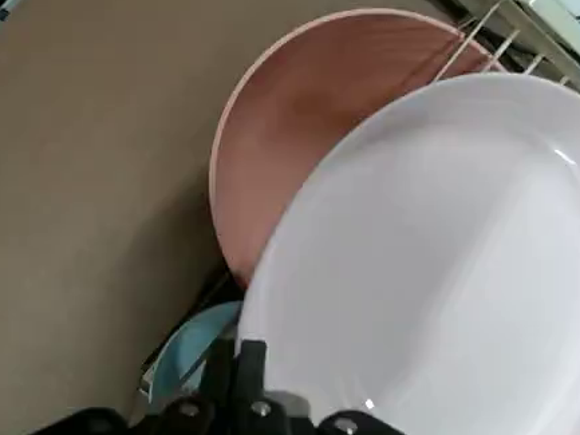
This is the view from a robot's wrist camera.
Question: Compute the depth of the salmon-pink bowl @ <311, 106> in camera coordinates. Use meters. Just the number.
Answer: 0.382

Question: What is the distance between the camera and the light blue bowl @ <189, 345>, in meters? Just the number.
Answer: 0.325

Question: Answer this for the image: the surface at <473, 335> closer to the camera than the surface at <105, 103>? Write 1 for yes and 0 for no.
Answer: 1

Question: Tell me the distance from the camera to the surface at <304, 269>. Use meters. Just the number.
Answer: 0.158

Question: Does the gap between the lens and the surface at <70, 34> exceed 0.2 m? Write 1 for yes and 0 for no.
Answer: 1

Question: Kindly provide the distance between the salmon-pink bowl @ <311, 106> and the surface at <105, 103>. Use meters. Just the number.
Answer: 0.158

